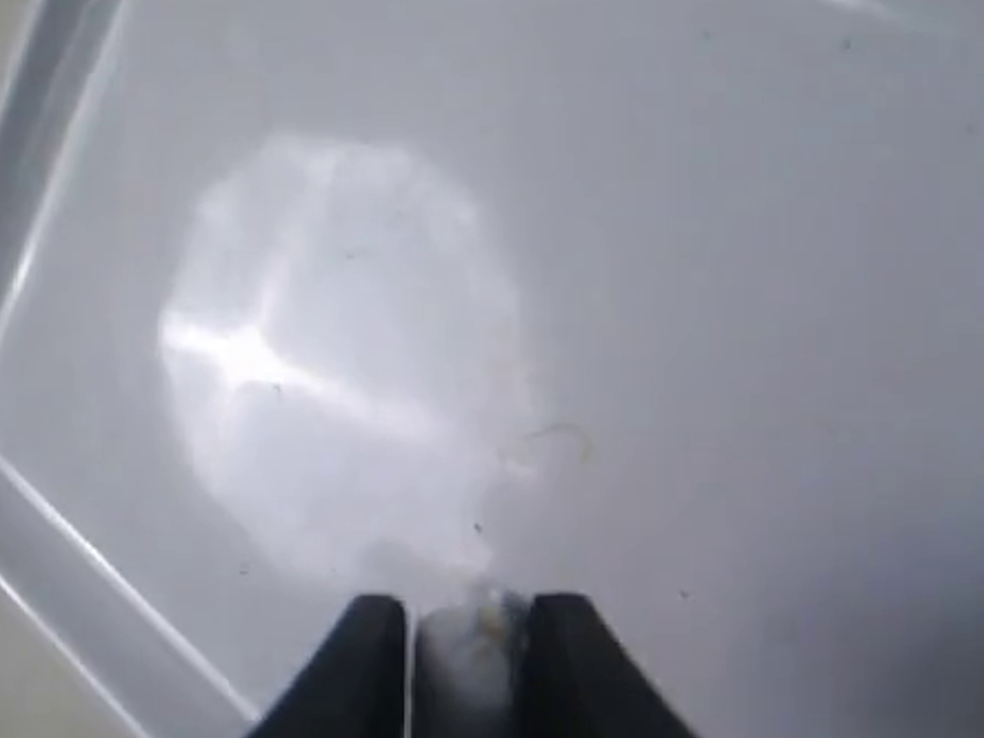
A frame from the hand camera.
Input: With respect to the gripper, is the tray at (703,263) located on the left or on the right?
Output: Right
Input: Quick one: in the hand's frame, is the tray up or down from the tool line, and how far? In cm, please.
Output: Up by 3.1 centimeters
Input: What's the remaining forward stroke to the tray? In cm, please.
Output: 5.8 centimeters
